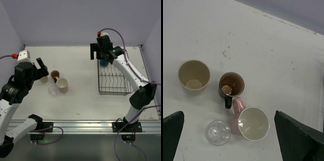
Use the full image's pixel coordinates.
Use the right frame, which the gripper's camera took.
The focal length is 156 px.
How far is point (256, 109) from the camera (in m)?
0.38
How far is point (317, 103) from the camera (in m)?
0.57
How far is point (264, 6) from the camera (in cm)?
61.8
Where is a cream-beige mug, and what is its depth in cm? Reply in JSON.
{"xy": [194, 76], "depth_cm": 45.1}
